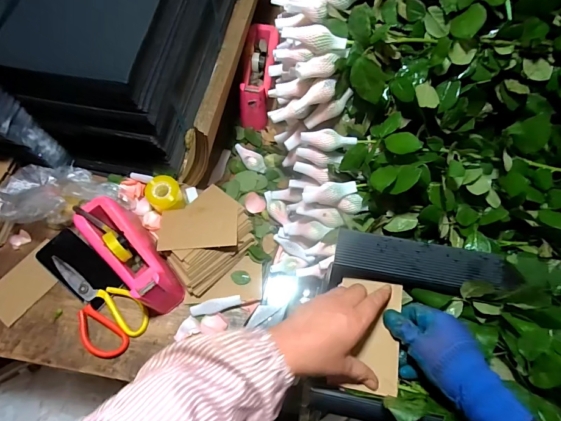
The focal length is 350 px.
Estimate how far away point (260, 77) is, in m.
0.72
